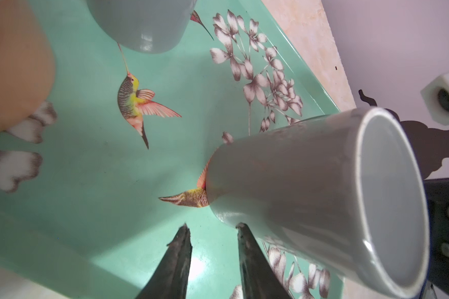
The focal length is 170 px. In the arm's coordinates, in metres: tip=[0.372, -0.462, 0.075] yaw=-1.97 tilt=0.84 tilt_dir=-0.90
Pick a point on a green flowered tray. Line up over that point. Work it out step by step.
Green flowered tray: pixel (67, 216)
Where the gripper would land: (179, 220)
Gap right in the picture ≈ -0.074 m
Gap up in the picture ≈ 0.009 m
Picture right, in the arm's axes = (cos(yaw), sin(yaw)) = (cos(-1.97), sin(-1.97)) = (-0.389, -0.921)
Picture up, in the arm's axes = (-sin(yaw), cos(yaw)) = (0.921, -0.389)
Move = gap right × picture right + gap up × picture up = -0.074 × (-0.389, -0.921) + 0.009 × (0.921, -0.389) = (0.037, 0.065) m
Target = tip + move = (0.372, -0.462) + (0.037, 0.065) = (0.409, -0.397) m
Length of the move = √(0.037² + 0.065²) = 0.075 m
Lined up already (within 0.02 m)? 0.075 ≥ 0.02, so no
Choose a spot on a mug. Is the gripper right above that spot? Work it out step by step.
Mug: pixel (320, 181)
Where the gripper would land: (179, 220)
Gap right in the picture ≈ 0.025 m
Gap up in the picture ≈ 0.028 m
Picture right, in the arm's axes = (cos(yaw), sin(yaw)) = (cos(-1.97), sin(-1.97)) = (-0.389, -0.921)
Picture up, in the arm's axes = (-sin(yaw), cos(yaw)) = (0.921, -0.389)
Move = gap right × picture right + gap up × picture up = 0.025 × (-0.389, -0.921) + 0.028 × (0.921, -0.389) = (0.016, -0.034) m
Target = tip + move = (0.372, -0.462) + (0.016, -0.034) = (0.388, -0.496) m
Length of the move = √(0.016² + (-0.034)²) = 0.038 m
Lined up (within 0.02 m)? 0.038 ≥ 0.02, so no
